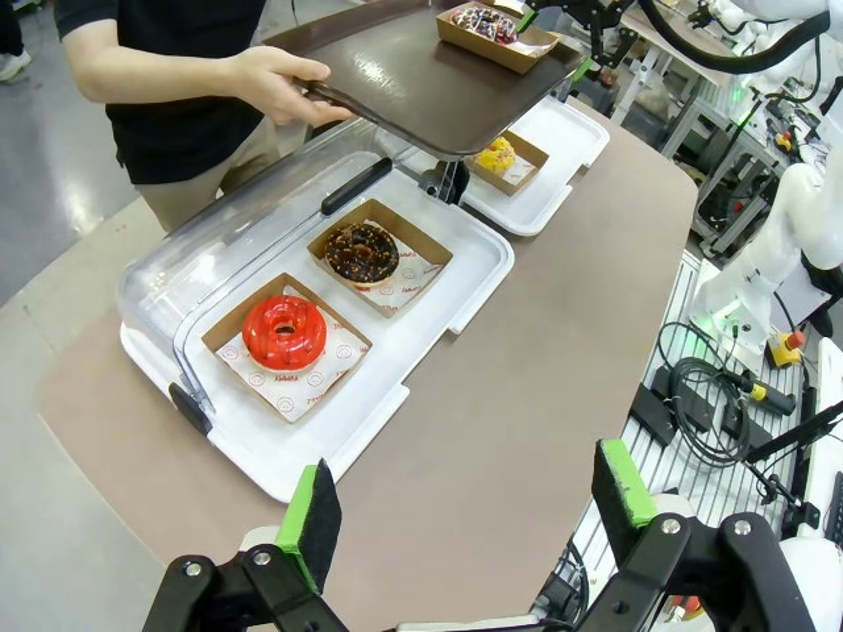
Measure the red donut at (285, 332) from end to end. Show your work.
Real size ≈ 9.1 cm
Endpoints: (243, 333), (326, 333)
Size in the image = 326 - 243 = 83 px
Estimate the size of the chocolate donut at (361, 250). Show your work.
Real size ≈ 9.2 cm
Endpoints: (326, 255), (398, 255)
Size in the image = 398 - 326 = 72 px
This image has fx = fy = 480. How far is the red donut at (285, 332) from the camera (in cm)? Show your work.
Depth = focal length × real size / size in the image = 480 × 9.1 / 83 = 52.6 cm
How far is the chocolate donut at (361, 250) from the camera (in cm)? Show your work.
Depth = focal length × real size / size in the image = 480 × 9.2 / 72 = 61.3 cm
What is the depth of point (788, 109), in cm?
208.0
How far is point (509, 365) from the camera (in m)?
0.589
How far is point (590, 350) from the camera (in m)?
0.632
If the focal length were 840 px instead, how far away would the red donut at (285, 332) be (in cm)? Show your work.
Depth = focal length × real size / size in the image = 840 × 9.1 / 83 = 92.1 cm
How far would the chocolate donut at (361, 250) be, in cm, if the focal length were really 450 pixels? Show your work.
Depth = focal length × real size / size in the image = 450 × 9.2 / 72 = 57.5 cm
